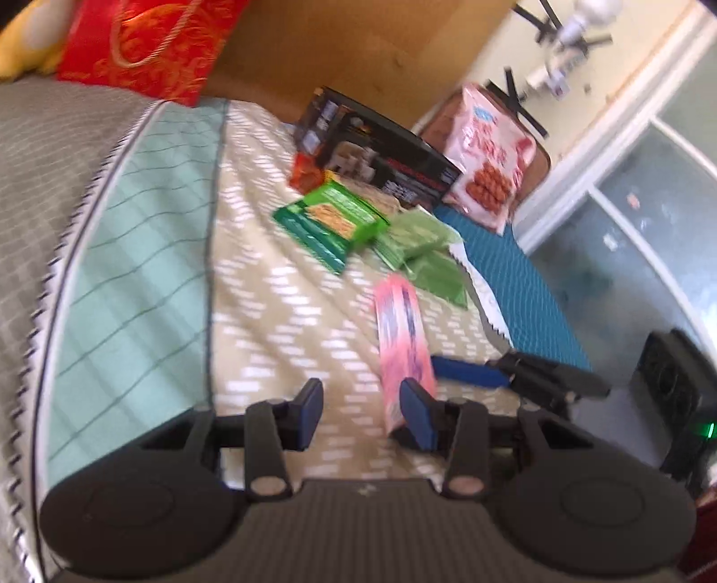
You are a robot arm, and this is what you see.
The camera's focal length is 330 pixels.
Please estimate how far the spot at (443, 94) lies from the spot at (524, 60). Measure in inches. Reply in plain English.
A straight line from the spot at (443, 94) to the spot at (524, 60) would be 8.0in long.
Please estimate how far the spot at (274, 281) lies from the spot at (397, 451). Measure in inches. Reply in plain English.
A straight line from the spot at (274, 281) to the spot at (397, 451) would be 4.9in long.
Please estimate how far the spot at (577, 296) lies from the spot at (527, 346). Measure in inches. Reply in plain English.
A straight line from the spot at (577, 296) to the spot at (527, 346) would be 16.6in long.
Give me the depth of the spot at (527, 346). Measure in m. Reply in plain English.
The camera sees the spot at (527, 346) at a depth of 0.372m.
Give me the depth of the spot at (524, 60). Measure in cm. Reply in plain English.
The camera sees the spot at (524, 60) at a depth of 45.7cm.
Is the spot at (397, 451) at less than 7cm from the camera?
no
